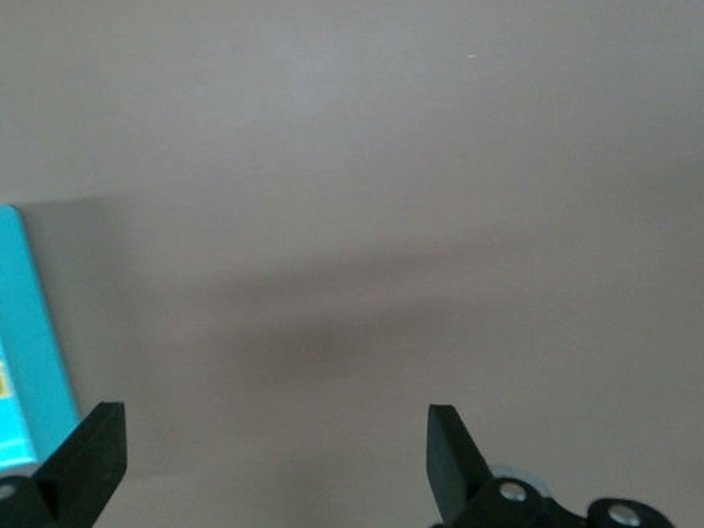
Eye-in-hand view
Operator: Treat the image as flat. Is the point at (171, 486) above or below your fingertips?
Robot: below
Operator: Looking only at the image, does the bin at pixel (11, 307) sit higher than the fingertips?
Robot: yes
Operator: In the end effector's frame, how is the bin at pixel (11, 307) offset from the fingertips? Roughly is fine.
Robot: left: 29 cm / down: 5 cm / forward: 34 cm
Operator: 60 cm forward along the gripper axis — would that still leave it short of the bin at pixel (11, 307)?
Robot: no
